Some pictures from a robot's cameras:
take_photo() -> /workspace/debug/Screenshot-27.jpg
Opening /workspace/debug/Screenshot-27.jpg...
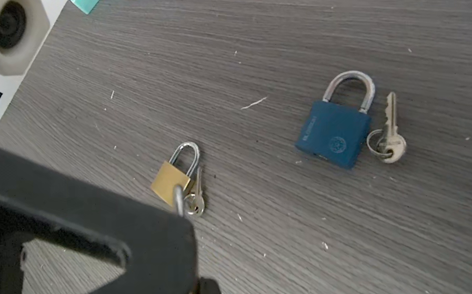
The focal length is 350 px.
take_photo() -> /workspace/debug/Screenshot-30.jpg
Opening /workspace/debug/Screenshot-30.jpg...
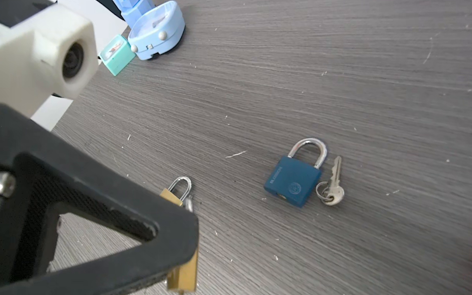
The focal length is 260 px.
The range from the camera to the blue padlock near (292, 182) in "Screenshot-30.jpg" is 25cm.
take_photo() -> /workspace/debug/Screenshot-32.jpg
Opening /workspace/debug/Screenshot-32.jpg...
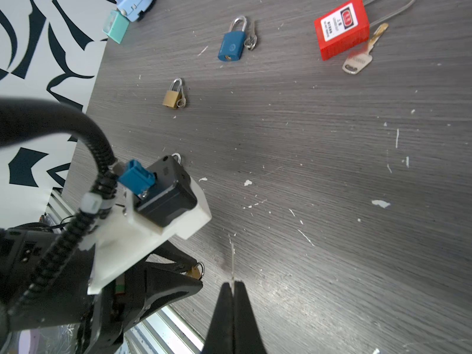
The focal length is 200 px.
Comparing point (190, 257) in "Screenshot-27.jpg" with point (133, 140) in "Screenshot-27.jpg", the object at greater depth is point (133, 140) in "Screenshot-27.jpg".
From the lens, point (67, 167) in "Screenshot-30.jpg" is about 7cm away.
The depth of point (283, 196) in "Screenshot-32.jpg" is 23cm.
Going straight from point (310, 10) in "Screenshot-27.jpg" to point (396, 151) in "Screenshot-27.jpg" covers 13cm.
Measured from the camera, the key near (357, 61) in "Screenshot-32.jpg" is 21cm away.
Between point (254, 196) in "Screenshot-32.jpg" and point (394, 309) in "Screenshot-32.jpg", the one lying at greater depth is point (254, 196) in "Screenshot-32.jpg".
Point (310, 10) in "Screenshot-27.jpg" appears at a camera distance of 30cm.
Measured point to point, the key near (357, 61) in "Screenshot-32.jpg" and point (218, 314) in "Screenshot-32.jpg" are 25cm apart.
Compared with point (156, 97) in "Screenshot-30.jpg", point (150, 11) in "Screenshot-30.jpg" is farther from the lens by 6cm.
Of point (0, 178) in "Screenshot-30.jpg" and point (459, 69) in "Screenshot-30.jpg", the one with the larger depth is point (459, 69) in "Screenshot-30.jpg".
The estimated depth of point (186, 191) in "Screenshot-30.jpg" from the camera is 29cm.
